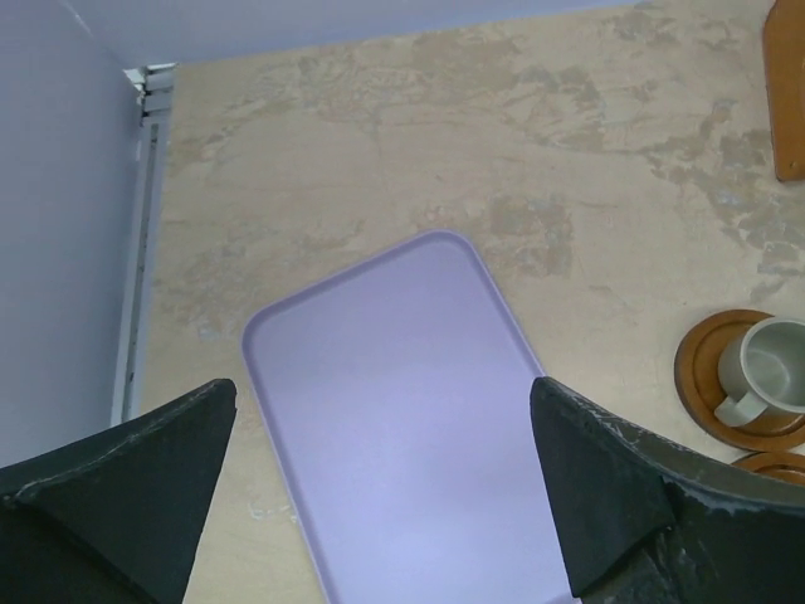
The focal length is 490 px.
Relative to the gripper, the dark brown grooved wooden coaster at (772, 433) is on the right.
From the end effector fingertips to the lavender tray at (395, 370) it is 26 centimetres.
